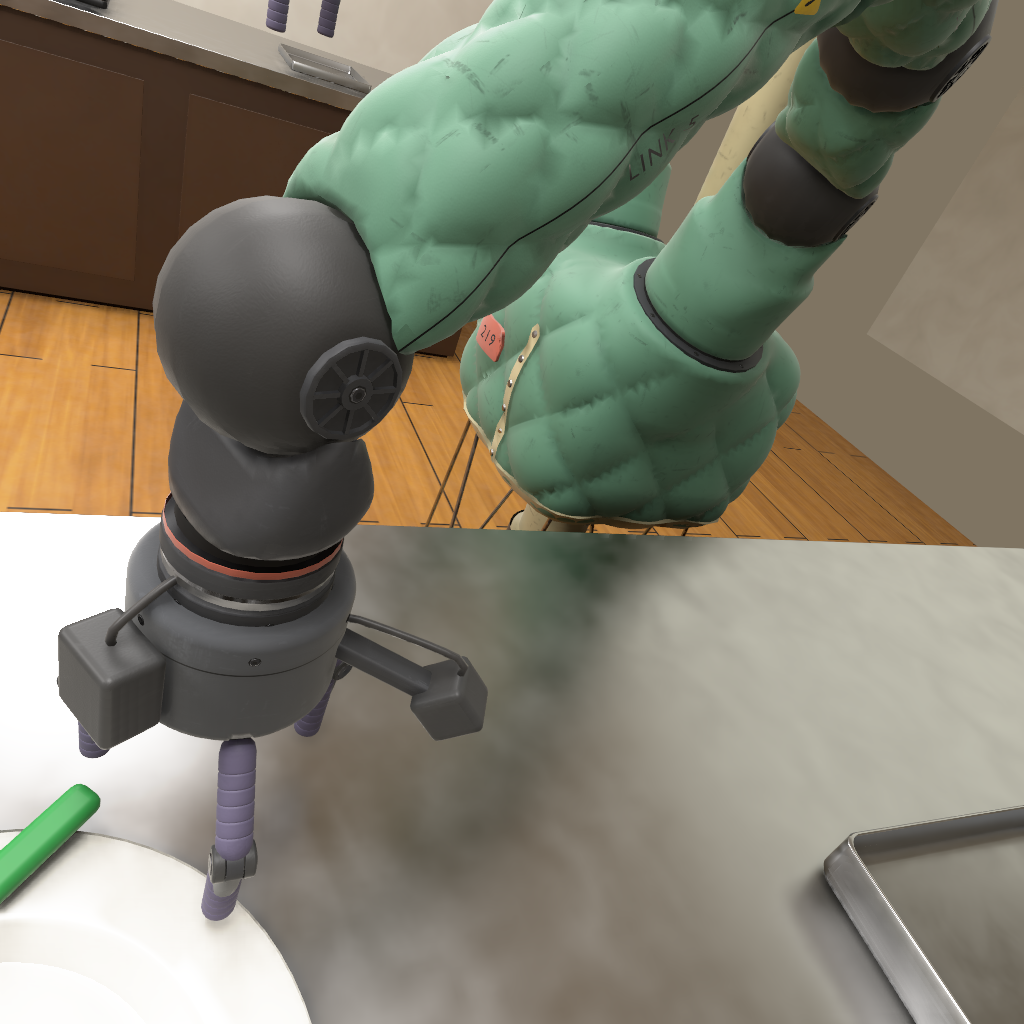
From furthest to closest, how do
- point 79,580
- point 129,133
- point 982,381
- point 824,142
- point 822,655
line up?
point 982,381 → point 129,133 → point 822,655 → point 824,142 → point 79,580

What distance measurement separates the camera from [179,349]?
19.8 centimetres

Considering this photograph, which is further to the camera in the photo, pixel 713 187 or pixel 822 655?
pixel 713 187

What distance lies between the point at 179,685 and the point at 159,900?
5.26 inches

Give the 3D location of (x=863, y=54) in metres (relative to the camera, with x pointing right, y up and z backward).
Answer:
(0.209, 0.272, -0.434)

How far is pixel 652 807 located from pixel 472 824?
125 mm

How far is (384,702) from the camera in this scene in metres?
0.469

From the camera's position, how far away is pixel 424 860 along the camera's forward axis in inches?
15.46

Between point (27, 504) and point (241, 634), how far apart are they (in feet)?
6.097

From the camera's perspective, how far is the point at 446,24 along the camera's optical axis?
4.217 meters

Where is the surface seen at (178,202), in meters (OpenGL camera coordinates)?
(-1.154, 1.071, -2.529)

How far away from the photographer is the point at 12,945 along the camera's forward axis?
0.298 meters

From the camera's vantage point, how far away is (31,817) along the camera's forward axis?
34.7 centimetres

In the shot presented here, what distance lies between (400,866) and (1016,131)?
768.8 centimetres

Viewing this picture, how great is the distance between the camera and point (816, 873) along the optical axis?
471 mm

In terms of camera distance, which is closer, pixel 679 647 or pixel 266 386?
pixel 266 386

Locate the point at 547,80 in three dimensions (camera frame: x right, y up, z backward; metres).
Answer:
(0.010, 0.121, -0.206)

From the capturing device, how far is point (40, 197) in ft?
7.810

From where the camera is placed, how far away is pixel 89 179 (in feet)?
7.863

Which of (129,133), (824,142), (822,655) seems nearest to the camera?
(824,142)

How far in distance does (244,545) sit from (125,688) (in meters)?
0.064

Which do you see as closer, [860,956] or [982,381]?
[860,956]

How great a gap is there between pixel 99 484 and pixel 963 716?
6.395 ft
